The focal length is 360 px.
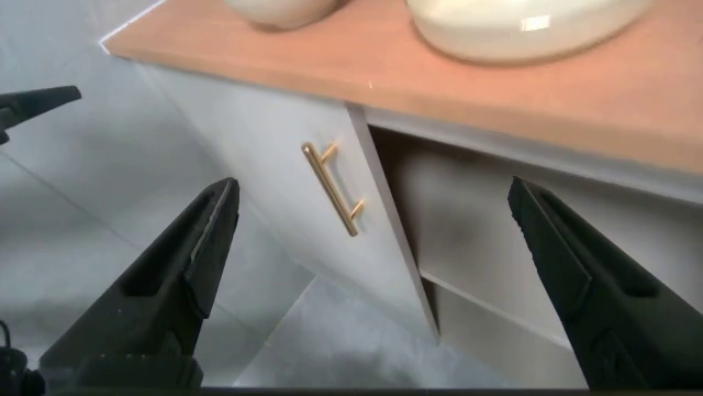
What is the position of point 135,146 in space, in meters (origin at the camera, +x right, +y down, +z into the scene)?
(-0.371, -0.088, 0.617)

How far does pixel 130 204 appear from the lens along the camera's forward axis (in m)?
0.641

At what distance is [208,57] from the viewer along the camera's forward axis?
400 mm

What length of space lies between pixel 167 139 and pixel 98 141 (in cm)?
10.7

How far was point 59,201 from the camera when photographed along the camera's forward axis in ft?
1.845

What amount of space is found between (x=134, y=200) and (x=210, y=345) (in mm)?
466

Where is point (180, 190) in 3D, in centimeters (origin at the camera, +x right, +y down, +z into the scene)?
(-33.2, -1.4, 70.1)

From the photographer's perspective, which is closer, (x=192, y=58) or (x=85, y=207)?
(x=192, y=58)

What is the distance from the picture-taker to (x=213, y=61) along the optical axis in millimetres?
395

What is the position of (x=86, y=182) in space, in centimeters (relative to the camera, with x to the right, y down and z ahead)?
(-43.0, -2.6, 58.0)

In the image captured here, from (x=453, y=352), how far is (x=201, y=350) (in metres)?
0.633

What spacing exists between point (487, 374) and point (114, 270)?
83.1 centimetres

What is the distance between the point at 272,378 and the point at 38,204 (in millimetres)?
862

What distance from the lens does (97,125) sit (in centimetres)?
56.6

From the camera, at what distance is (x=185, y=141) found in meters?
0.675

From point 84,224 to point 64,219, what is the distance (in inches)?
1.17

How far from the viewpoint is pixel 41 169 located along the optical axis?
1.746ft

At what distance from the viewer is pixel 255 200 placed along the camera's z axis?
81.4 centimetres

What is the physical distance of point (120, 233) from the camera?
0.646 m
